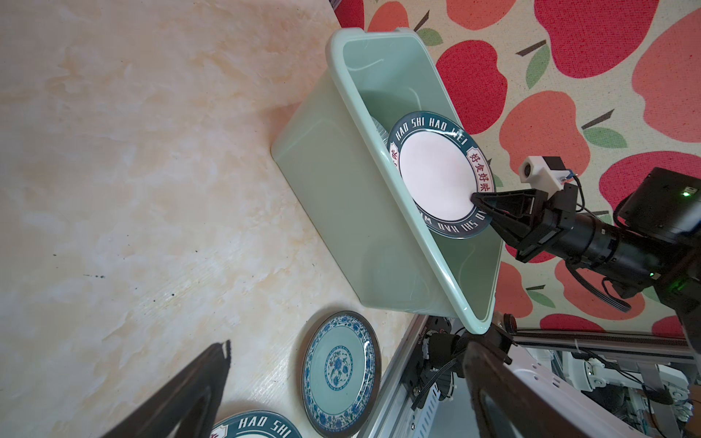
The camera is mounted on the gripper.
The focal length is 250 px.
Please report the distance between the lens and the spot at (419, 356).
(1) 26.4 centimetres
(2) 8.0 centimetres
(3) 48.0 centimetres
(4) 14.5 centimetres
(3) 48.0 centimetres
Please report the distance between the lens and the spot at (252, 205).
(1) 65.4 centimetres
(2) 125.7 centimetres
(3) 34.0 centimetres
(3) 34.0 centimetres
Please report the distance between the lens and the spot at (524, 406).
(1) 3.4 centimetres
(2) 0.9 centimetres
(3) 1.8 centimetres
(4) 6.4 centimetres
(4) 6.4 centimetres
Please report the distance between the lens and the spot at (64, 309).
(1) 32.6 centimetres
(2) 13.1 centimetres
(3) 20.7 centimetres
(3) 20.7 centimetres
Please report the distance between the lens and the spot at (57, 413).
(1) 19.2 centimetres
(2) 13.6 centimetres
(1) 19.2 centimetres
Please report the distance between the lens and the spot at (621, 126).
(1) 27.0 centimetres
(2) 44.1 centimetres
(2) 44.1 centimetres
